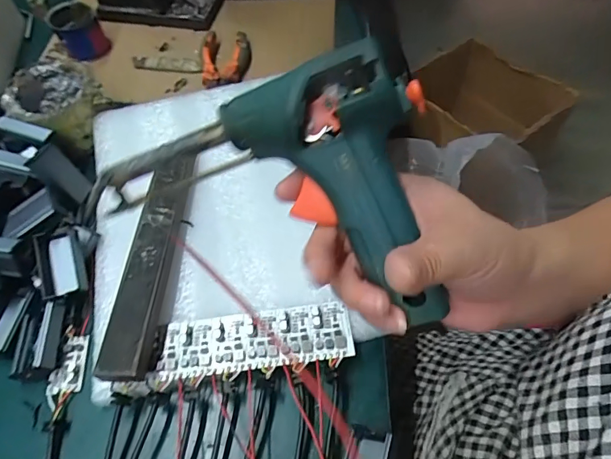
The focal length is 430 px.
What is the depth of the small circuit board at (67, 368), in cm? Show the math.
Endpoints: (89, 335), (51, 395)
Real size: about 5.2 cm
Size in pixels = sqrt((89 - 51)^2 + (395 - 335)^2) = 71 px
Distance = focal length * real size / size in pixels = 430 * 5.2 / 71 = 31.5 cm
